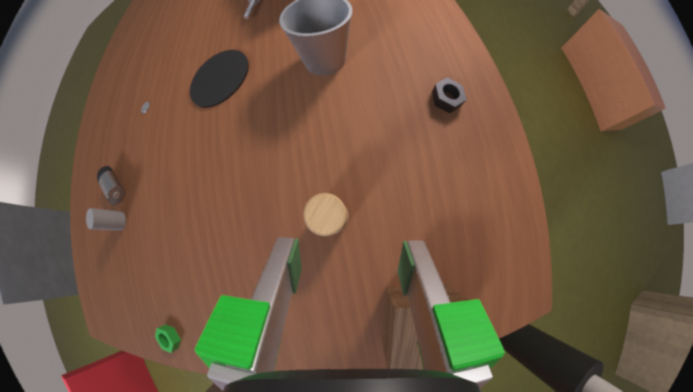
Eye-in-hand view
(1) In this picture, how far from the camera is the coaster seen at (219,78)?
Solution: 24.5 cm
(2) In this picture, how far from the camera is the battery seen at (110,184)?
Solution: 21.1 cm
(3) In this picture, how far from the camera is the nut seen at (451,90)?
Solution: 22.3 cm
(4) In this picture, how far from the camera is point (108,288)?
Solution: 22.2 cm
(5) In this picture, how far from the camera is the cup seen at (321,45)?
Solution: 18.0 cm
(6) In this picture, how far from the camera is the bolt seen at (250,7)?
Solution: 25.2 cm
